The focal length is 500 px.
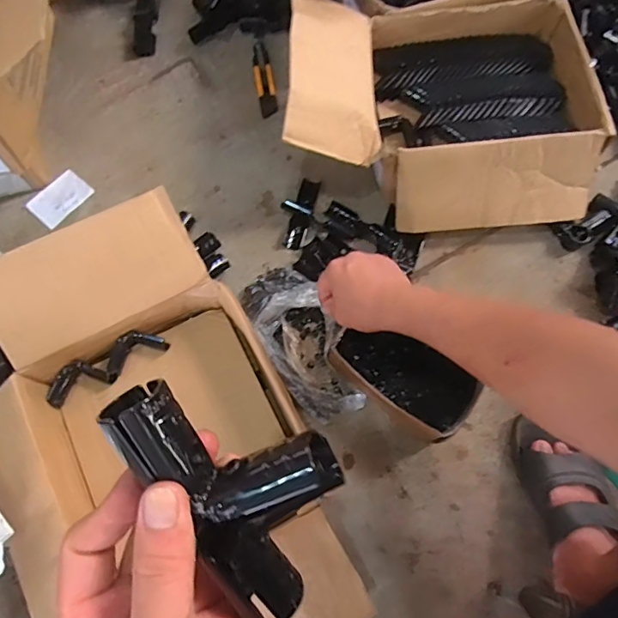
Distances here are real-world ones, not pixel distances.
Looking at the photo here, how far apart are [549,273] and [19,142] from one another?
826mm

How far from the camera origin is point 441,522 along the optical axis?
68.8 centimetres

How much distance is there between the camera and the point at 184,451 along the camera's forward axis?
0.23 metres

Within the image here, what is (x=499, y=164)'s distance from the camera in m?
0.74

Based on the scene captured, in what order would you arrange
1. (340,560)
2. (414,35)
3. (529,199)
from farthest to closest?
(414,35), (529,199), (340,560)

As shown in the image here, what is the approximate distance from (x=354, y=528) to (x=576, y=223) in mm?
583

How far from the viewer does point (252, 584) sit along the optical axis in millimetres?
232

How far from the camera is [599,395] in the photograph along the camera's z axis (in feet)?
1.06

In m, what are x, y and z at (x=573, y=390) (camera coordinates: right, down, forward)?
(0.180, 0.055, 0.337)

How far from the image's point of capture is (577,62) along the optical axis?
0.79 meters

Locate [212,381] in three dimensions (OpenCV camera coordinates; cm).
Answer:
(-13.5, 10.2, 69.5)

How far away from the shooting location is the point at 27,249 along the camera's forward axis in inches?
23.64

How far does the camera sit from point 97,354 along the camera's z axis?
713mm

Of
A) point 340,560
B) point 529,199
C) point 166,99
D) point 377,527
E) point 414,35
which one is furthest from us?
point 166,99

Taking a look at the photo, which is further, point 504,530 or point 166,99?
point 166,99

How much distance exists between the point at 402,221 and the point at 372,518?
441 mm

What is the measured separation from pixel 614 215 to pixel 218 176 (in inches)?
25.75

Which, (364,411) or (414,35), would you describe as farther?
(414,35)

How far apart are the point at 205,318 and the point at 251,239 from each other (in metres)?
0.16

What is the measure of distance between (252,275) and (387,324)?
1.122ft

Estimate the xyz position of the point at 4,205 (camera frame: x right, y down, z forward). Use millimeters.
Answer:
(-522, -177, 850)

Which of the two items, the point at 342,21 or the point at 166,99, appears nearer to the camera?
the point at 342,21

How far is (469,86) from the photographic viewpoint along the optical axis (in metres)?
0.84
